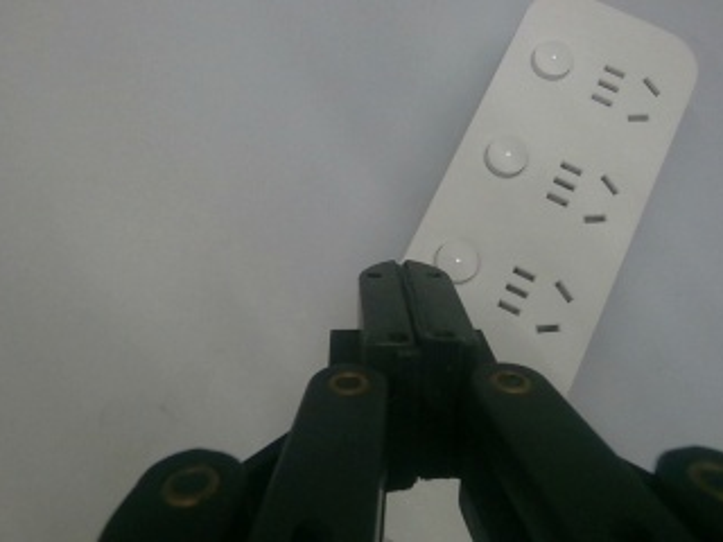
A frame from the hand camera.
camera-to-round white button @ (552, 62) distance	17.9 cm
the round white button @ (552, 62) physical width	1.4 cm
